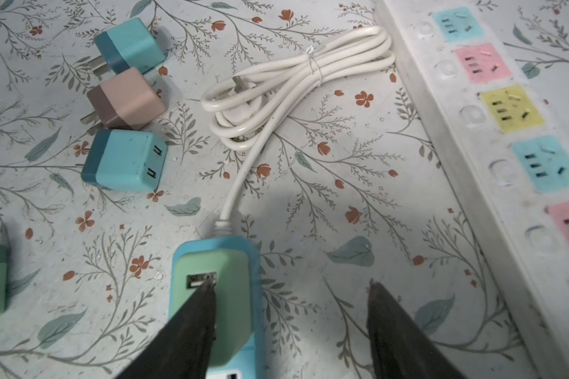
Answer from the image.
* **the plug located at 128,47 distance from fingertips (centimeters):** 24
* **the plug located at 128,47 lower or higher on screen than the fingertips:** higher
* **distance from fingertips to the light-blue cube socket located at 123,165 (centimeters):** 15
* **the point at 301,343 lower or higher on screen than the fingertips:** lower
